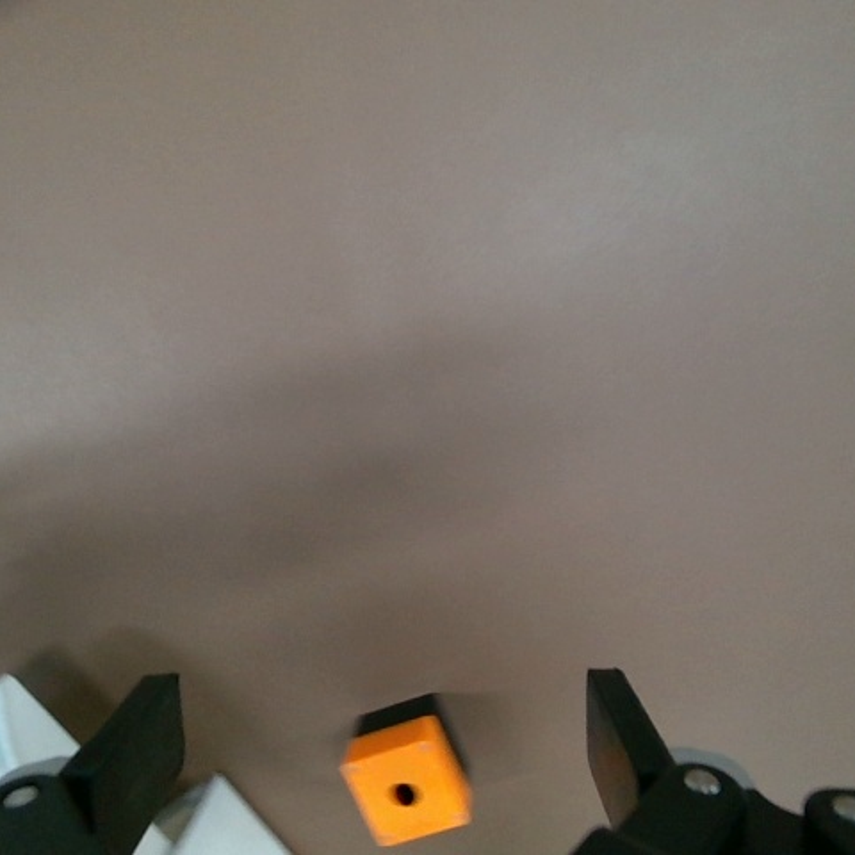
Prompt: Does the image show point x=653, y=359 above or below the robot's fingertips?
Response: Above.

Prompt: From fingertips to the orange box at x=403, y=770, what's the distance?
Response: 16.0 in.

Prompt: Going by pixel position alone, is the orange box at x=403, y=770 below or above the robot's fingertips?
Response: Below.

